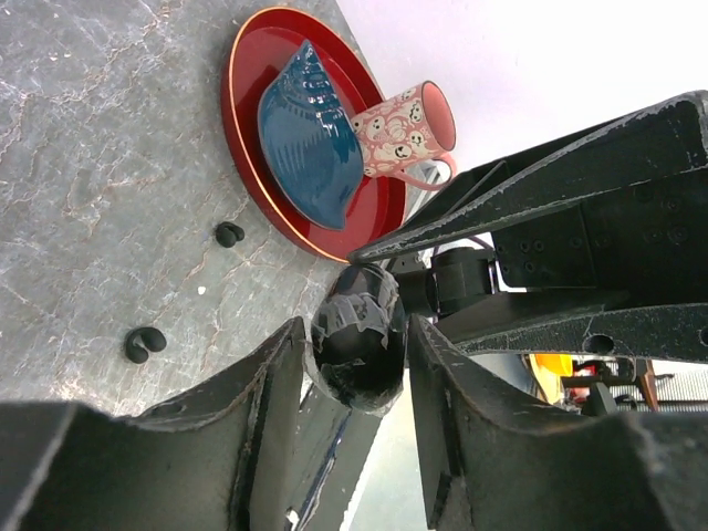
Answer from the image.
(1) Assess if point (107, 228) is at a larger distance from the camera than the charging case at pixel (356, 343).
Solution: yes
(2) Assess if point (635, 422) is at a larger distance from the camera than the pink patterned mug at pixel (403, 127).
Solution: no
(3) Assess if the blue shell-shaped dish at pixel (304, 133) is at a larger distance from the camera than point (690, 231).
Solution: yes
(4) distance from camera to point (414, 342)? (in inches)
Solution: 4.9 in
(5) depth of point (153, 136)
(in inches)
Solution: 13.7 in
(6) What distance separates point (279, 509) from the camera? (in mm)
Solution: 95 mm
